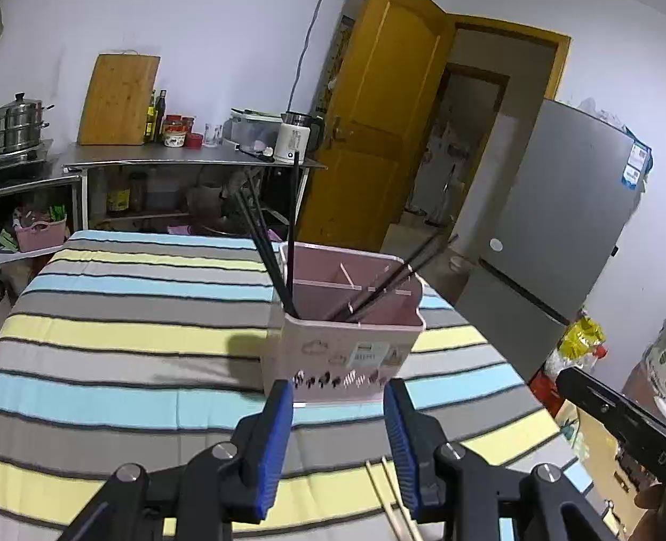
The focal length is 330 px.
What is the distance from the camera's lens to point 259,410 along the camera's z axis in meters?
0.302

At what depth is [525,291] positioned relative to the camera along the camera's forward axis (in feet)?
3.791

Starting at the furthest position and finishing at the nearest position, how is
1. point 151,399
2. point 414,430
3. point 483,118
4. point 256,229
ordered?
1. point 483,118
2. point 151,399
3. point 256,229
4. point 414,430

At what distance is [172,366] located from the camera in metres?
0.314

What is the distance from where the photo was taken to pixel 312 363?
0.996ft

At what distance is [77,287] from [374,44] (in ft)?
5.716

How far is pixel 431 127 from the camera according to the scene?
342.5 cm

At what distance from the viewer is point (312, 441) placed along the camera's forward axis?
286 mm

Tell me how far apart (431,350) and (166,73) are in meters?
1.608

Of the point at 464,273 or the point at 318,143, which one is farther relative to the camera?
the point at 464,273

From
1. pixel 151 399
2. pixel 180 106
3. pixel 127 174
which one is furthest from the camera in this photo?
pixel 180 106

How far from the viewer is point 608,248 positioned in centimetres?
88.8

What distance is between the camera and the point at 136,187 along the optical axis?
130.7cm

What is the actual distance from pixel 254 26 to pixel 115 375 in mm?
1762

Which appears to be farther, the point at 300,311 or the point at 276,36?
the point at 276,36

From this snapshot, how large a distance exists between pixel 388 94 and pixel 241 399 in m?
1.864

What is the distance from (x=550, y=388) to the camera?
45.88 inches

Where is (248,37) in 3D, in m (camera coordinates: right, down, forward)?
(-0.433, -1.229, 1.359)

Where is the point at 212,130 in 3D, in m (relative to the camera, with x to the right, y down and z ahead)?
(-0.617, -0.731, 1.508)

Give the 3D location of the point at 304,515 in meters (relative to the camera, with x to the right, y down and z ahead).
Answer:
(-0.024, 0.200, 0.215)

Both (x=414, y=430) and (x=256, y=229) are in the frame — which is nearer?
(x=414, y=430)

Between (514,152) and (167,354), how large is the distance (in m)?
3.134

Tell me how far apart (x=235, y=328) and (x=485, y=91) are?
362.8cm
